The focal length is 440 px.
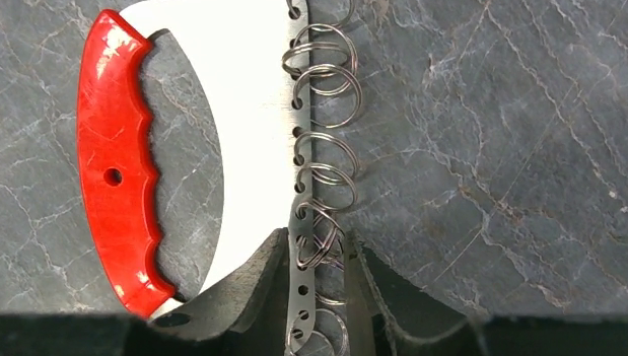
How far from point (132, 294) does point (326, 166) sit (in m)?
0.093

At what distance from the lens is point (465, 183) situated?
15.7 cm

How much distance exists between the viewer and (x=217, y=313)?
0.255 ft

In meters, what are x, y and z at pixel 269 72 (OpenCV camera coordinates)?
(-0.016, -0.037, 0.155)

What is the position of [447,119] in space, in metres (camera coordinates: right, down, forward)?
(0.047, -0.021, 0.154)

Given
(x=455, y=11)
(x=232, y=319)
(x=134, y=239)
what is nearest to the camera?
(x=232, y=319)

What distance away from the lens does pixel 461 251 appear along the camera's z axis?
0.531 feet

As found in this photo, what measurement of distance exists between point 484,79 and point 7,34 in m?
0.174

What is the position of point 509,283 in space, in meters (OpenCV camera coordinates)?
(0.074, 0.040, 0.162)

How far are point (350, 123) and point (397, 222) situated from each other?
0.041 m

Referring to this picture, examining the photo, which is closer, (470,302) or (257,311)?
(257,311)

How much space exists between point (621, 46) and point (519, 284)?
0.089 metres

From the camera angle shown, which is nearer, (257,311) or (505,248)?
(257,311)

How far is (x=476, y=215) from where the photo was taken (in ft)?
0.521

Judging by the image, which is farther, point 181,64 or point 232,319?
point 181,64

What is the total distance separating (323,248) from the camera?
0.166m

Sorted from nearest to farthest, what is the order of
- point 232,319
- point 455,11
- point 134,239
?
point 232,319
point 455,11
point 134,239

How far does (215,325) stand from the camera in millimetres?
70

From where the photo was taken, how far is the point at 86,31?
16.1 cm

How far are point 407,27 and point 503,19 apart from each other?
32 millimetres

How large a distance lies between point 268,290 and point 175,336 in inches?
2.02

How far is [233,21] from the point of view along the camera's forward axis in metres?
0.154

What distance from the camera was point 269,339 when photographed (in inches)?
3.26
